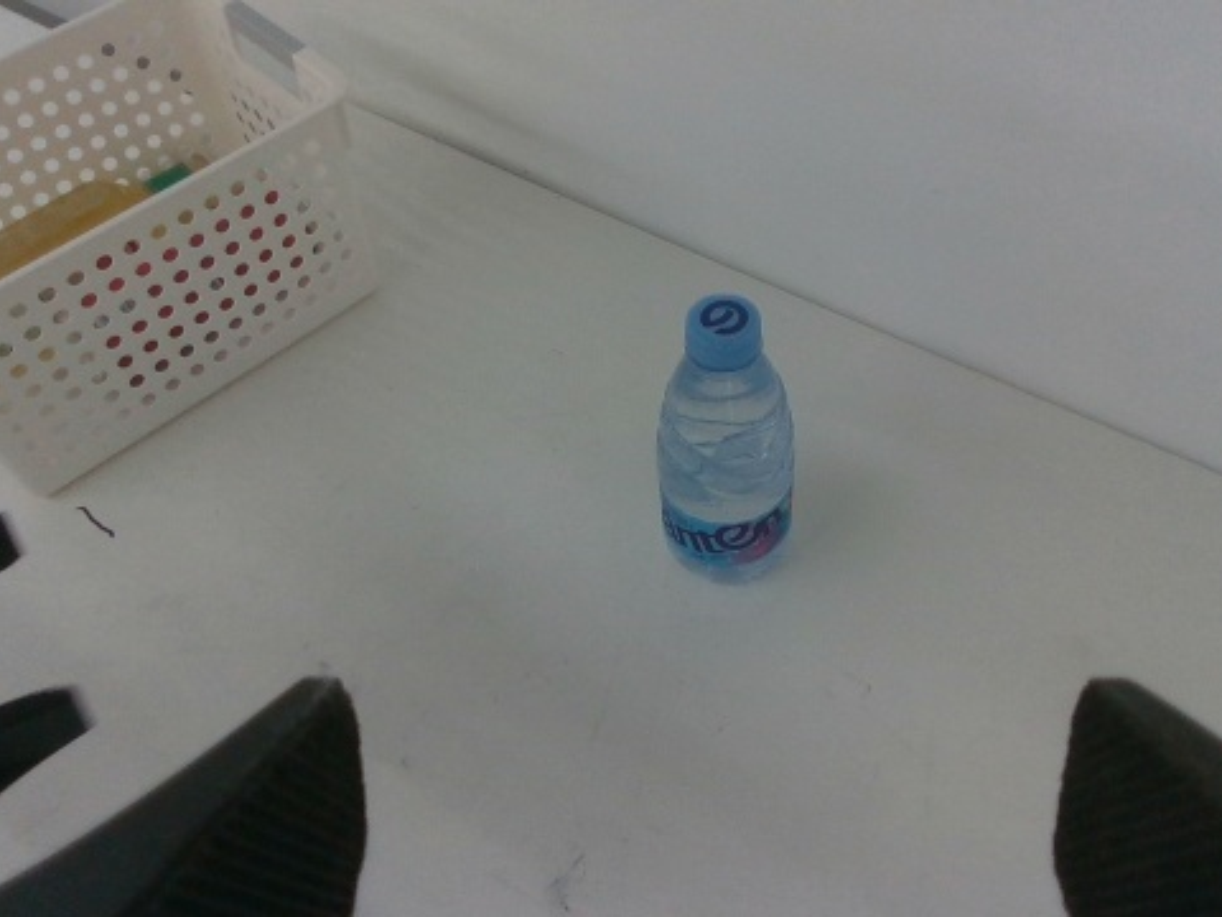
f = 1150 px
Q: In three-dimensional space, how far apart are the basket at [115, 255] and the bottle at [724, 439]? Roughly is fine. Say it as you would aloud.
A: Twelve inches.
